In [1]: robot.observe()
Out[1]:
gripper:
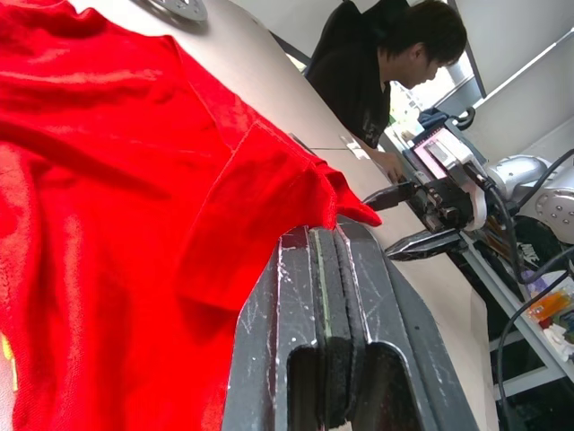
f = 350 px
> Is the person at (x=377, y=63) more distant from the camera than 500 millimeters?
Yep
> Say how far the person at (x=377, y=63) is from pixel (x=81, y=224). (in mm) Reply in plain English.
From the person at (x=377, y=63) to pixel (x=81, y=224) it is 1054 millimeters.
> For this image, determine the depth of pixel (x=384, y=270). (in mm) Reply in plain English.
The camera sees pixel (x=384, y=270) at a depth of 70 millimeters.
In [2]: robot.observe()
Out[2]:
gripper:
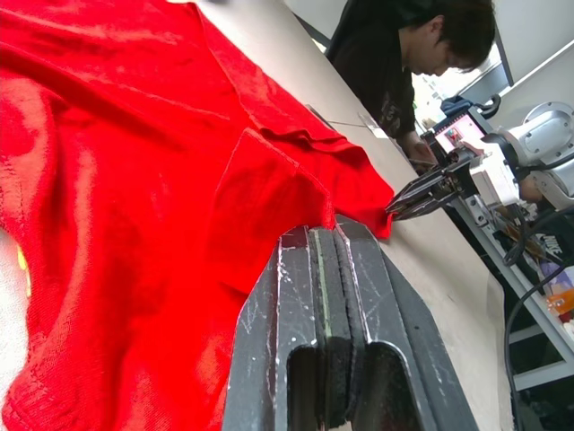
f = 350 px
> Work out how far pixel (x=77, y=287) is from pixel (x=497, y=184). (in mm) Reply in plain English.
The direct distance between pixel (x=77, y=287) and pixel (x=497, y=184) works out to 344 millimeters.
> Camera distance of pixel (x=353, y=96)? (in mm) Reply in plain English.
Pixel (x=353, y=96) sits 703 millimeters from the camera.
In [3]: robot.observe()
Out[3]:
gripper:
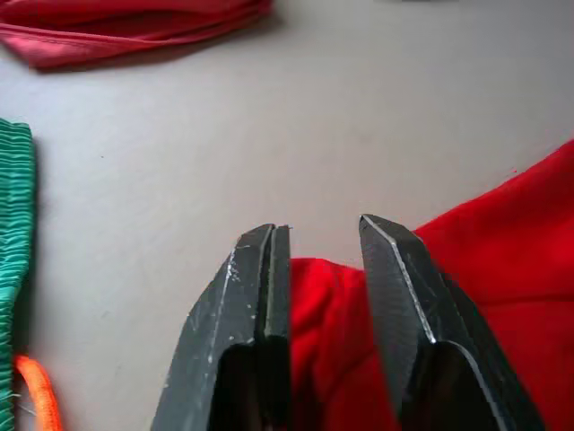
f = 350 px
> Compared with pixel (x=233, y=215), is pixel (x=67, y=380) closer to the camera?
Yep
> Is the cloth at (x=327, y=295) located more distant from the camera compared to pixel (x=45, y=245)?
Nope
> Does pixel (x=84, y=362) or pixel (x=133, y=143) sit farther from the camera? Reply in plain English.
Of pixel (x=84, y=362) and pixel (x=133, y=143), the one sitting further away is pixel (x=133, y=143).
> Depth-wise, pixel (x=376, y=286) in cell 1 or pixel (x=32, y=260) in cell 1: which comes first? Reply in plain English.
In the comparison between pixel (x=376, y=286) in cell 1 and pixel (x=32, y=260) in cell 1, the closer to the camera is pixel (x=376, y=286) in cell 1.
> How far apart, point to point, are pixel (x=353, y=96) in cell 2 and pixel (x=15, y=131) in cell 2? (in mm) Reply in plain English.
The Euclidean distance from pixel (x=353, y=96) in cell 2 to pixel (x=15, y=131) in cell 2 measures 639 millimeters.
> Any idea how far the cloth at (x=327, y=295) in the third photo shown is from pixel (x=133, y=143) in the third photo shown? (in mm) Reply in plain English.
Pixel (x=133, y=143) in the third photo shown lies at a distance from the cloth at (x=327, y=295) in the third photo shown of about 134 millimeters.
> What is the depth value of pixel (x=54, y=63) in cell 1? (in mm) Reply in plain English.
Pixel (x=54, y=63) in cell 1 sits 229 millimeters from the camera.
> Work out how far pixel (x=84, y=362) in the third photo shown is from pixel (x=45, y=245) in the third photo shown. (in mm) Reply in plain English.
The vector from pixel (x=84, y=362) in the third photo shown to pixel (x=45, y=245) in the third photo shown has a length of 55 millimeters.
